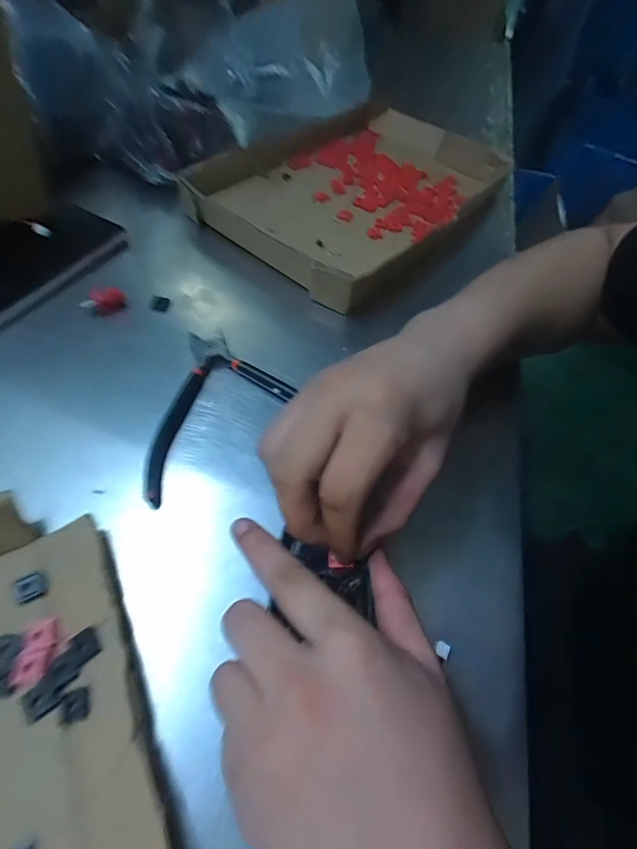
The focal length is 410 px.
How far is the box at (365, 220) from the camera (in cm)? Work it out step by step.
Opposite edges: (180, 191), (510, 164)
Physical size ≈ 36.0 cm
Size in the image = √((510 - 180)² + (191 - 164)²) = 331 px
Depth = focal length · physical size / size in the image = 410 · 36.0 / 331 = 44.6 cm
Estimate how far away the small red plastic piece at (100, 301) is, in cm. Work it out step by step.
Opposite edges: (79, 306), (126, 297)
Physical size ≈ 3.9 cm
Size in the image = √((126 - 79)² + (306 - 297)²) = 48 px
Depth = focal length · physical size / size in the image = 410 · 3.9 / 48 = 33.3 cm
